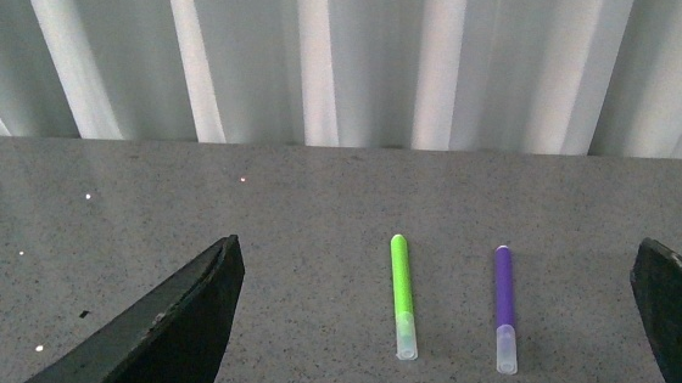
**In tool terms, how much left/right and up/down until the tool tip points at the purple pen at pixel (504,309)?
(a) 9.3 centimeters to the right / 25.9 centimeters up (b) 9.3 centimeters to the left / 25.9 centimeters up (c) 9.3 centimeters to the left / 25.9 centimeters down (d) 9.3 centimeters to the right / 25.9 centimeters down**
d

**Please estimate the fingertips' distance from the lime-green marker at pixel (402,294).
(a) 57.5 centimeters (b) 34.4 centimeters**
b

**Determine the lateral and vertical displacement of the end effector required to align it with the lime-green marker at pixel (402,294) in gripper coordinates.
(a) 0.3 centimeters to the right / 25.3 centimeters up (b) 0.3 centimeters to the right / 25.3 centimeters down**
b

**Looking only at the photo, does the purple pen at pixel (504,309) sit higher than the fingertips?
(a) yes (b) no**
b

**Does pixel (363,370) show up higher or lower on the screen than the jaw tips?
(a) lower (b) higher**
a

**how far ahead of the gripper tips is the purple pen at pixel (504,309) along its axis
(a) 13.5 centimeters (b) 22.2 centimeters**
b

